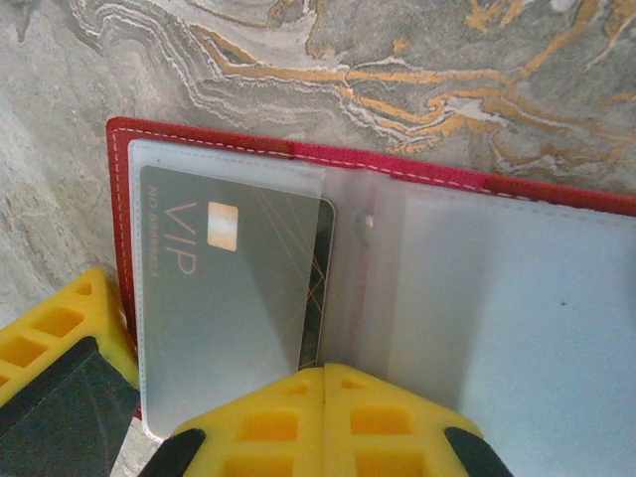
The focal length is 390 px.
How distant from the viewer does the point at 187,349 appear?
4.25 inches

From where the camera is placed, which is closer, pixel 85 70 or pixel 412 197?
pixel 412 197

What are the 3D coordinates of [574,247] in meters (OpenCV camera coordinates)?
(0.046, 0.002, 0.069)

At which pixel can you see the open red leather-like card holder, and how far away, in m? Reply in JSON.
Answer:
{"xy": [397, 171], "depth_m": 0.080}

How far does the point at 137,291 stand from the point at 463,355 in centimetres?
8.9

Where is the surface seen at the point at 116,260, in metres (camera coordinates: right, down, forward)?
(-0.069, 0.007, 0.131)

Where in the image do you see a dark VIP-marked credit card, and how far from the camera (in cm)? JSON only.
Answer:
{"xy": [229, 288], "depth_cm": 9.9}

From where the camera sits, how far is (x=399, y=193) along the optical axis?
8.1 cm

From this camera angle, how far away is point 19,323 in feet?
0.338

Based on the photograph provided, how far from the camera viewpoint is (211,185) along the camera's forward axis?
9.5 centimetres

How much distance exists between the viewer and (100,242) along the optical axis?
0.436 ft

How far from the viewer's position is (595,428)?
0.075 metres

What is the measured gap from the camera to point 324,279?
9.0 cm

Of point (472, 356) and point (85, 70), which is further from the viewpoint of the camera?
point (85, 70)

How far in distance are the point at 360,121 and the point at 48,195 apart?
12.3 cm

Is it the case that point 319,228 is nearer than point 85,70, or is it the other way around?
point 319,228

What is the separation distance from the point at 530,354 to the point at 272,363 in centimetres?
5.9

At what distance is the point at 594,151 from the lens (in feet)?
0.217
